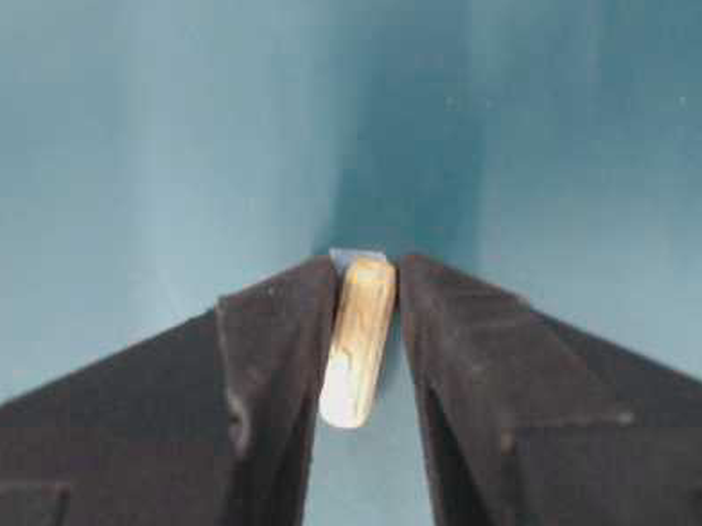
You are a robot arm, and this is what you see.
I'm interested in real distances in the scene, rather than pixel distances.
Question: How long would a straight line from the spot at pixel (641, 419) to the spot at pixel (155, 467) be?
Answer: 3.8 centimetres

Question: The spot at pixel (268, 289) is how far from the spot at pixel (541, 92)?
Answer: 5.3 centimetres

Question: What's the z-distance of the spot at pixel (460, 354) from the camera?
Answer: 12.5 centimetres

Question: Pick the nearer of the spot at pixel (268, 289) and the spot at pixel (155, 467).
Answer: the spot at pixel (155, 467)

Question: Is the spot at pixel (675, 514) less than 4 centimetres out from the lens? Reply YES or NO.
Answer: NO

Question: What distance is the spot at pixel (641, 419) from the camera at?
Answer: 9.3 centimetres

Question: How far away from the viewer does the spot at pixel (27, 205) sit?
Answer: 17.1 centimetres

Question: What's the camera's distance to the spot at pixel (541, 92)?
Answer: 16.5 centimetres

